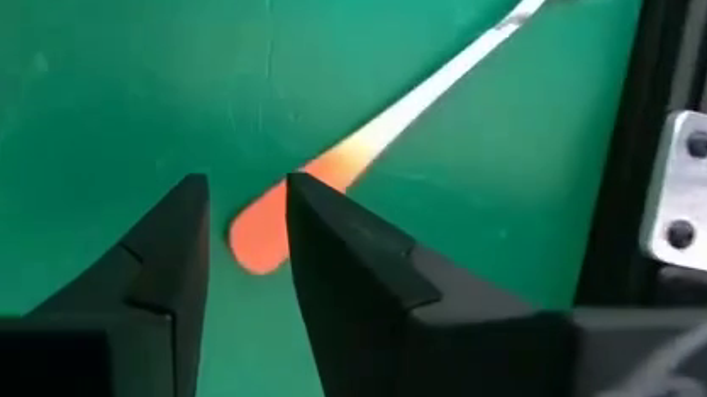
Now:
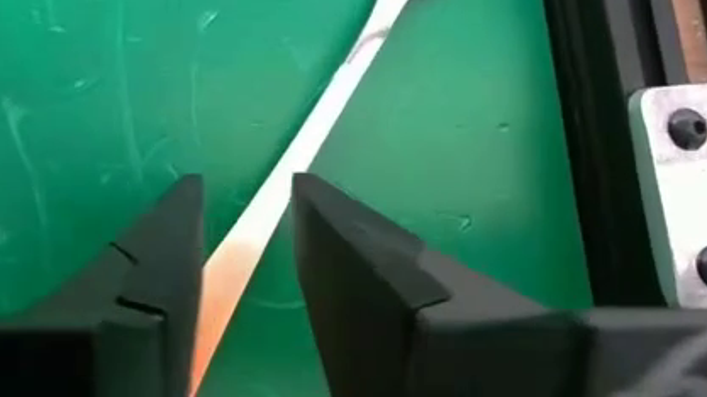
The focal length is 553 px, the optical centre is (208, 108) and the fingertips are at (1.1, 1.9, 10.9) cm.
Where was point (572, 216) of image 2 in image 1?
[593, 184]
